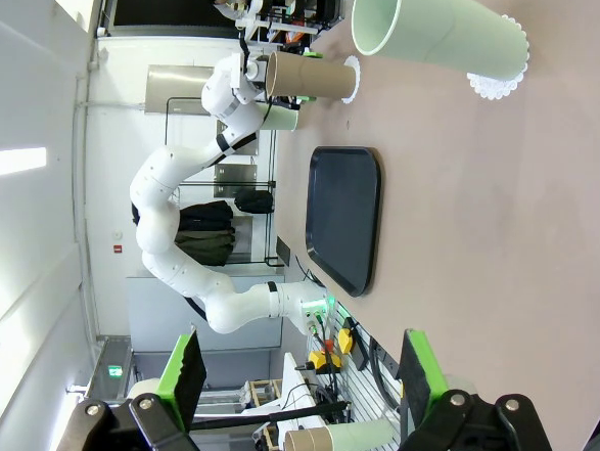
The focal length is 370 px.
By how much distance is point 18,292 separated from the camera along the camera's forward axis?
2341 mm

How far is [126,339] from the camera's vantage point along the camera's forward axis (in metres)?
4.633

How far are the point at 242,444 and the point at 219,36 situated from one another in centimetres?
482.3

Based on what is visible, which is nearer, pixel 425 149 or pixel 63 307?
pixel 425 149

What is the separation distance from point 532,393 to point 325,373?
888 millimetres

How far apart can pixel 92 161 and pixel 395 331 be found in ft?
15.009

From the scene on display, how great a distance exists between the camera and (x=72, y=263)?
3689 millimetres

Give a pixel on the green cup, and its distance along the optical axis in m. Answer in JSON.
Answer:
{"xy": [440, 33], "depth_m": 0.249}

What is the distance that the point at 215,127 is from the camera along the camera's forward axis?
4.357 metres

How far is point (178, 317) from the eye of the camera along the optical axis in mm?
4288

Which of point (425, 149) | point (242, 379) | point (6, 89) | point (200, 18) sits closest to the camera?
point (425, 149)

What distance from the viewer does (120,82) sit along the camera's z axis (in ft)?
13.079

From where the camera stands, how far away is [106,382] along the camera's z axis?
397.3 centimetres

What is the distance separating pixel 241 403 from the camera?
354.0 centimetres

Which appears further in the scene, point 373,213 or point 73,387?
point 73,387

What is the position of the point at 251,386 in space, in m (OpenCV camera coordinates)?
(-0.501, 1.684, 3.602)

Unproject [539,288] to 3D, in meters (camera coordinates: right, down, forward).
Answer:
(0.221, 0.056, 0.287)

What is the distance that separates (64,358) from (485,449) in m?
4.320
